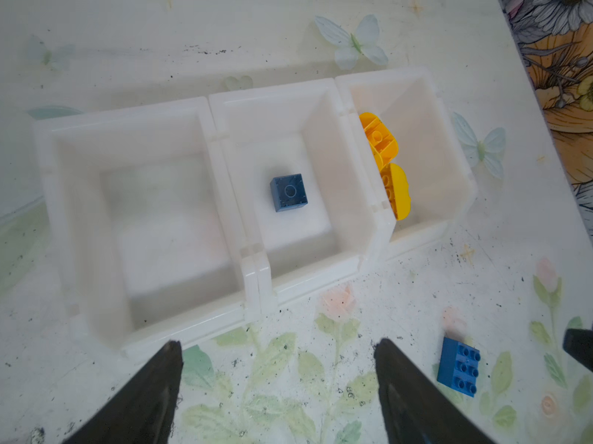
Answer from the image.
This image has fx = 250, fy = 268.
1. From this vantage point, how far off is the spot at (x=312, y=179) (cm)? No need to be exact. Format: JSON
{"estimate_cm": 30}
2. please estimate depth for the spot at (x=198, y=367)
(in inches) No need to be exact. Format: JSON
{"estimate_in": 9}
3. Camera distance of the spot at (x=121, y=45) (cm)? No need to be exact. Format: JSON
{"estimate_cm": 26}
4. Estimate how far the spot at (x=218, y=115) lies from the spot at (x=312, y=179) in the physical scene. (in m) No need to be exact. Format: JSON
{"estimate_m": 0.13}
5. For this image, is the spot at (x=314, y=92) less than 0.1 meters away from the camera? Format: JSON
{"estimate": false}
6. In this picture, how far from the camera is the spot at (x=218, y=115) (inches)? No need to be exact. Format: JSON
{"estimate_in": 8}
